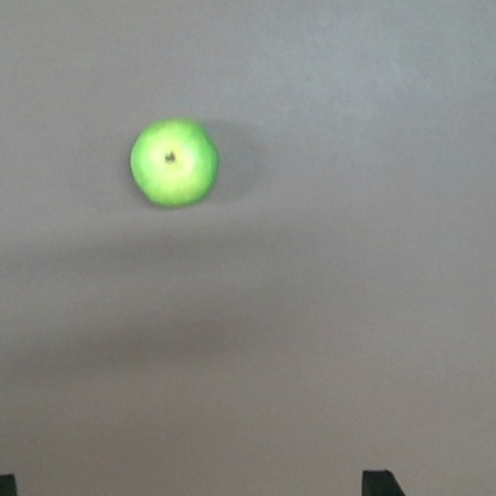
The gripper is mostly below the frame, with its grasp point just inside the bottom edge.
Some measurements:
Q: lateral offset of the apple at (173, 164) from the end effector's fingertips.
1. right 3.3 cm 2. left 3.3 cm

2

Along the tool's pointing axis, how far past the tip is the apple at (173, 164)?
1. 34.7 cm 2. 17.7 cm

1

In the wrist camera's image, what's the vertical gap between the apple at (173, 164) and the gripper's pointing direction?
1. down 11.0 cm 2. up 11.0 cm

2

